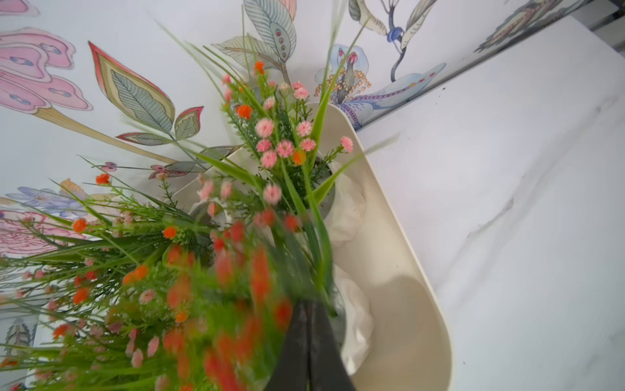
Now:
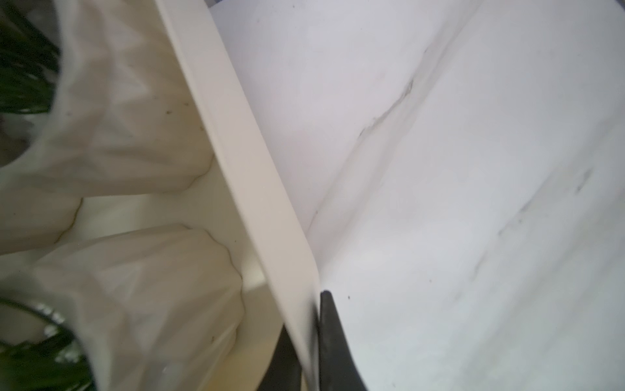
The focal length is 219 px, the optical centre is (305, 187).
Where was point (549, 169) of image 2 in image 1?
out of view
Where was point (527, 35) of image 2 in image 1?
out of view
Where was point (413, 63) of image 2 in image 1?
[519, 184]
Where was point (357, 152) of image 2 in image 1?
[472, 247]
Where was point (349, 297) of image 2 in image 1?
[469, 357]
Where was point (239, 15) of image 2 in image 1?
[376, 143]
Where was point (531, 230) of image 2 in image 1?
out of view
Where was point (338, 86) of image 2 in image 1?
[453, 197]
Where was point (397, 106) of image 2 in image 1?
[505, 216]
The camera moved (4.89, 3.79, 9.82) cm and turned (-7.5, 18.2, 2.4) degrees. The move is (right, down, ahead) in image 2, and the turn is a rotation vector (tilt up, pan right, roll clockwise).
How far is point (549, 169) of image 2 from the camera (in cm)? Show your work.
In image 1: out of view, so can't triangulate
Depth: about 12.2 cm
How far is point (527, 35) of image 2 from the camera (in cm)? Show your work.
In image 1: out of view, so can't triangulate
Depth: about 13.3 cm
